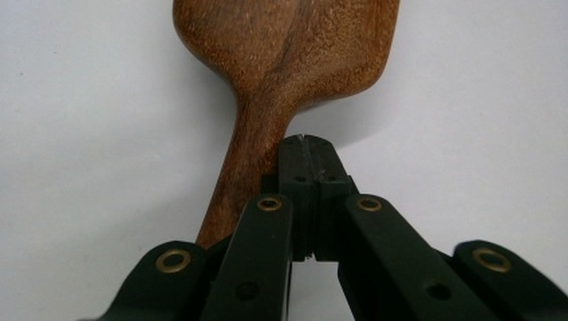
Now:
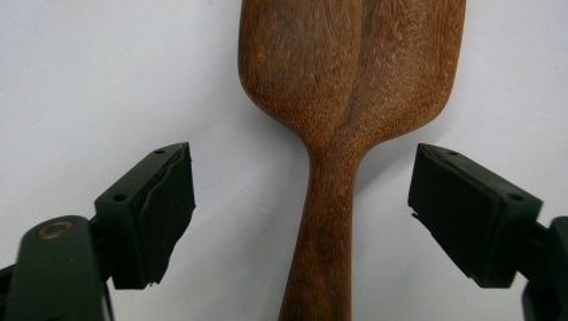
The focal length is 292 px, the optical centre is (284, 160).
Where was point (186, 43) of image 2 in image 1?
out of view
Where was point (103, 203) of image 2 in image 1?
on the gripper
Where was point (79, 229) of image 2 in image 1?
on the gripper
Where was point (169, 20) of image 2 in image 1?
out of view
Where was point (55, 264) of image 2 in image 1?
on the gripper
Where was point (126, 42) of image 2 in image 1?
out of view
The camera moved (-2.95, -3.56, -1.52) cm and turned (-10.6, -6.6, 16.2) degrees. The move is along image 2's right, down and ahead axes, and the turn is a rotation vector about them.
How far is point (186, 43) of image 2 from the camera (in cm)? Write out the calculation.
Same point in image 1: out of view, so can't triangulate
Depth ≈ 14.4 cm
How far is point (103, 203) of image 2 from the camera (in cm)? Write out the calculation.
Same point in image 1: it moves with the camera, so can't triangulate
Depth ≈ 6.3 cm
